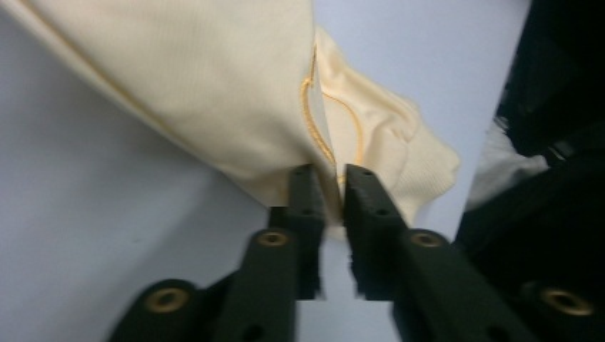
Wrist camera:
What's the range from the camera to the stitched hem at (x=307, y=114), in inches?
4.5 inches
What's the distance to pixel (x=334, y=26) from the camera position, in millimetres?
190 millimetres
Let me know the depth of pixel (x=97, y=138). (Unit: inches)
4.8 inches
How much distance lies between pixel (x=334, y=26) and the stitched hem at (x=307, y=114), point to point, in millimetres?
103 millimetres
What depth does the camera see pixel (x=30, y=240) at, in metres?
0.104 metres
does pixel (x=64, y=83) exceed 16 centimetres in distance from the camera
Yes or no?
No
